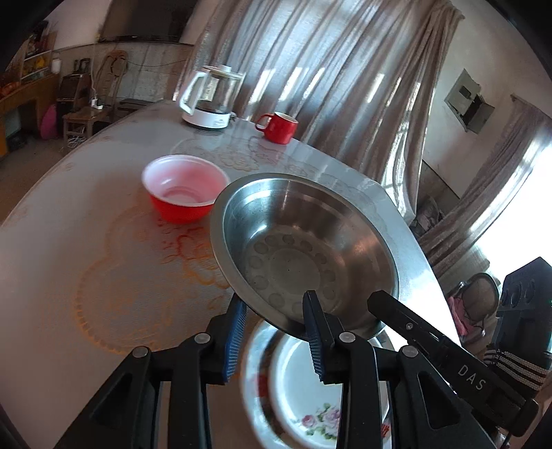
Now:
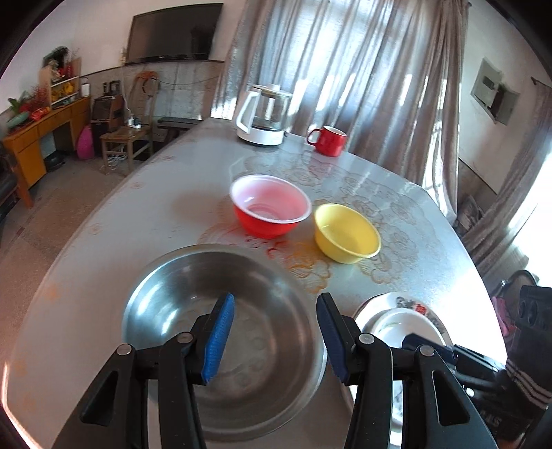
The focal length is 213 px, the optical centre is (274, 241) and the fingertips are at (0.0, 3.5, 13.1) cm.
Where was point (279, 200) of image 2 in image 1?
[200, 183]
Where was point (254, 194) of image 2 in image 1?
[172, 176]
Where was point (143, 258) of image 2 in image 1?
[53, 245]
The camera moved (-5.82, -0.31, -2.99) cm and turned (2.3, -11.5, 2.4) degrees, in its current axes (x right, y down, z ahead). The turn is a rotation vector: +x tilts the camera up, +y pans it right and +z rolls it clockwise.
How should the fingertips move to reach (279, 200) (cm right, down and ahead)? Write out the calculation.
In image 1: (200, 183)
Lens distortion: too large to triangulate
Estimated depth ≈ 33.5 cm
Right of the camera = (x - centre x) · depth / focal length = (279 - 274) · 33.5 / 213 = 0.8 cm
Down from the camera = (y - centre y) · depth / focal length = (200 - 241) · 33.5 / 213 = -6.4 cm
Offset = (right, down, depth) - fingertips = (0.8, -6.4, 33.5) - (0.0, 3.5, 13.1) = (0.8, -9.9, 20.4) cm
Is that point where the fingertips would close? no
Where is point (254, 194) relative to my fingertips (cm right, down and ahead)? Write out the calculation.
In image 1: (172, 176)
Lens distortion: too large to triangulate
Estimated depth ≈ 32.4 cm
Right of the camera = (x - centre x) · depth / focal length = (254 - 274) · 32.4 / 213 = -3.0 cm
Down from the camera = (y - centre y) · depth / focal length = (194 - 241) · 32.4 / 213 = -7.1 cm
Offset = (right, down, depth) - fingertips = (-3.0, -7.1, 32.4) - (0.0, 3.5, 13.1) = (-3.0, -10.6, 19.3) cm
Is that point where the fingertips would close? no
